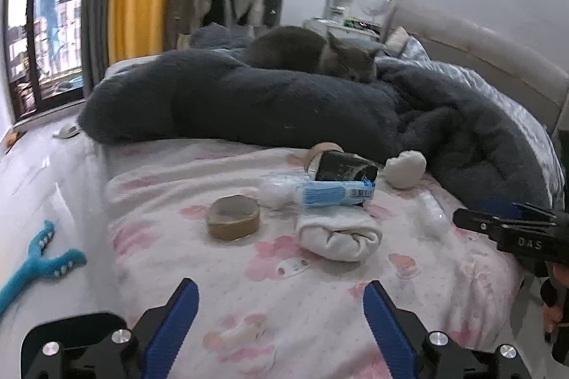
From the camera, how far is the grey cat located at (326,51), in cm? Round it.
45
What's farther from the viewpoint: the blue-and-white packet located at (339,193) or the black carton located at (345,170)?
black carton
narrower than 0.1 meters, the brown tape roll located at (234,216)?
yes
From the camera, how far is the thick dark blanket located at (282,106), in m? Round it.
0.39
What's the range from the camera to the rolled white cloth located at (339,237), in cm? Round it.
22
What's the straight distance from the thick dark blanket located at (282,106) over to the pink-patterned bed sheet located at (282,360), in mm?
344
